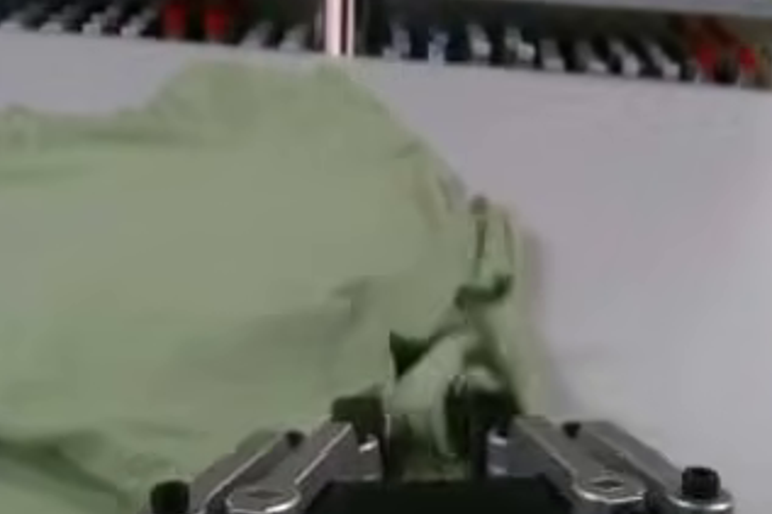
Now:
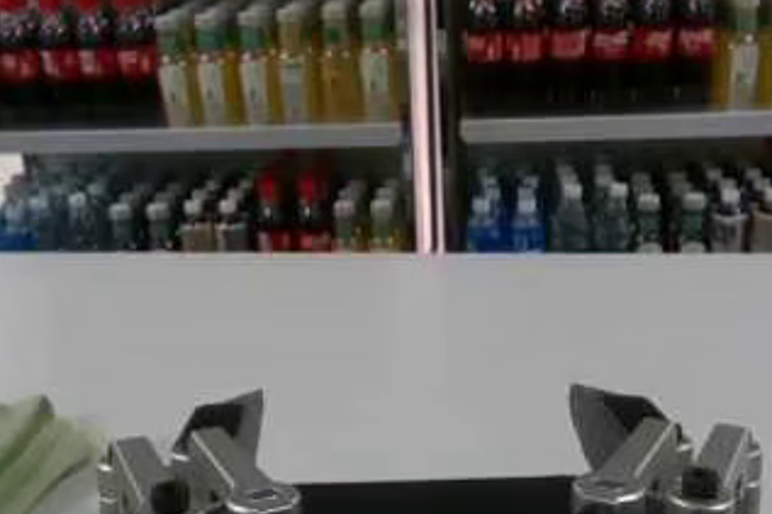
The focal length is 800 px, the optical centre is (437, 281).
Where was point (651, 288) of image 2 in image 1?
[548, 106]
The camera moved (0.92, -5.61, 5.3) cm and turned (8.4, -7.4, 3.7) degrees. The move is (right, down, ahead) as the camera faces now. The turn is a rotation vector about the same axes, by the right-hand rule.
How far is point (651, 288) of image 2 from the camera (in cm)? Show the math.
Same point in image 1: (548, 106)
Lens distortion: small
Corrected for the turn = (548, 106) rotated by (-8.4, 7.4, -3.7) degrees = (644, 213)
Parallax in y = 213 - 288 = -75 px
Pixels from centre = 213 - 281 = -68 px
Depth = (focal length · move down - pixels from centre · move ahead) / parallax = (800 · (-5.61) - (-68) · 5.3) / (-75) = (-4488 - (-360.4)) / (-75) = -4127.6 / (-75) = 55.0 cm
